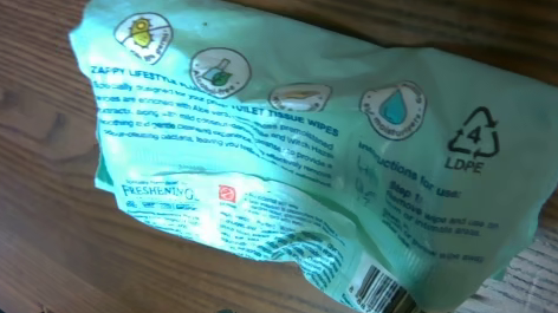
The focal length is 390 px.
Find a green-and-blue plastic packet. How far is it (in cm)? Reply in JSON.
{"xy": [318, 150], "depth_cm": 8.5}
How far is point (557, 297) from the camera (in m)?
0.101
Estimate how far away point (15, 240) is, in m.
0.265
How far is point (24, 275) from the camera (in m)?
0.290
